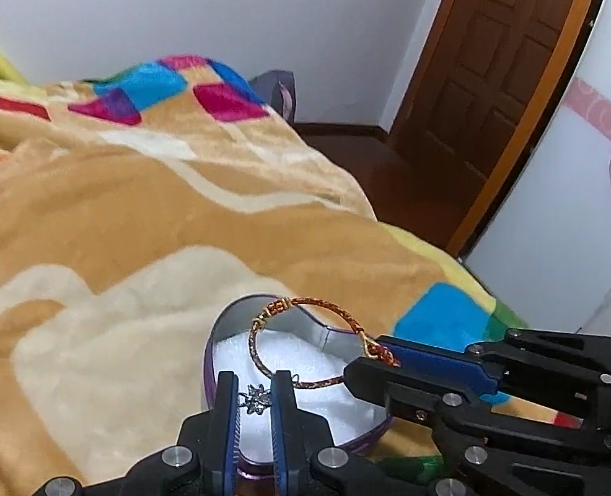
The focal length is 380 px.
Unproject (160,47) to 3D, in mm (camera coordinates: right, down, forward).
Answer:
(-501, -753, 1187)

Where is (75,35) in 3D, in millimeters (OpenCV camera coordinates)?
(-728, -742, 957)

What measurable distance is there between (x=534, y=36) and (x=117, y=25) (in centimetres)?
170.7

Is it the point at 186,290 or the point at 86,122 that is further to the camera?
the point at 86,122

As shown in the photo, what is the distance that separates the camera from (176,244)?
9.20 inches

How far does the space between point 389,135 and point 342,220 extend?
2.012 m

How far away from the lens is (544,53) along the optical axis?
51.00 inches

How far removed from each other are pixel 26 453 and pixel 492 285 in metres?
1.325

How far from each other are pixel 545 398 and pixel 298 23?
1.677 metres

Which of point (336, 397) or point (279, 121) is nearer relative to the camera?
point (336, 397)

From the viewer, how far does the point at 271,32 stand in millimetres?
1408

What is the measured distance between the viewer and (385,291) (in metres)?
0.269

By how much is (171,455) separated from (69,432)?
0.337 ft

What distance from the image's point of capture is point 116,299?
0.197 metres

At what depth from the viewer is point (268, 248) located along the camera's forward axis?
0.269m

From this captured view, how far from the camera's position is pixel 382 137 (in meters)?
2.220

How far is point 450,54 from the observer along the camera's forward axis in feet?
5.592

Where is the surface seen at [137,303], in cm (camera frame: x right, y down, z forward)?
(-9.6, 3.1, 20.1)

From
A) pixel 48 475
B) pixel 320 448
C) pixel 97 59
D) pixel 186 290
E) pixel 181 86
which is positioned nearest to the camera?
pixel 320 448

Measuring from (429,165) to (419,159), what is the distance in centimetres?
6.8

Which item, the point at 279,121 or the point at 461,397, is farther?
the point at 279,121

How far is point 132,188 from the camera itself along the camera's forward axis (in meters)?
0.248

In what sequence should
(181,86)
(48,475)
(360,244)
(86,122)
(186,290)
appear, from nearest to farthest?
(48,475), (186,290), (360,244), (86,122), (181,86)
